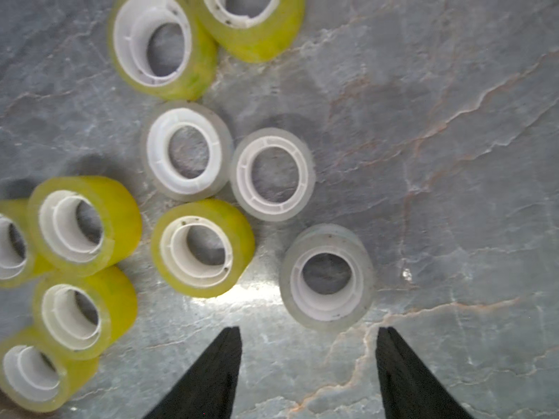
* **offset to the yellow-green tape roll at <199, 280>, gripper frame:** 56 mm left / 1 mm up / 32 mm forward
